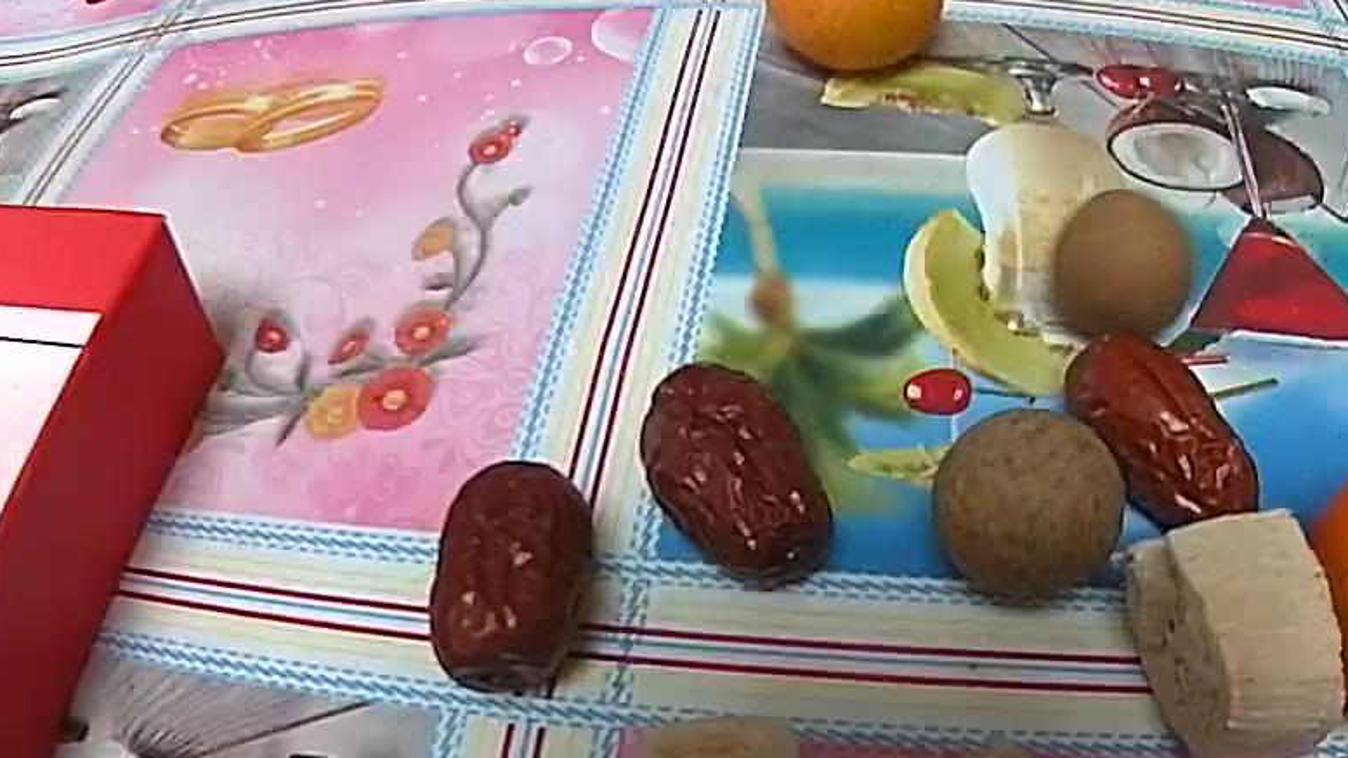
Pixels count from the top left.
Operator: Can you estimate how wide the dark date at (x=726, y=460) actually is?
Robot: 1.8 cm
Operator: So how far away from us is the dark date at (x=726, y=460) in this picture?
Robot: 12.4 cm
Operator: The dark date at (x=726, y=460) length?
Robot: 3.0 cm
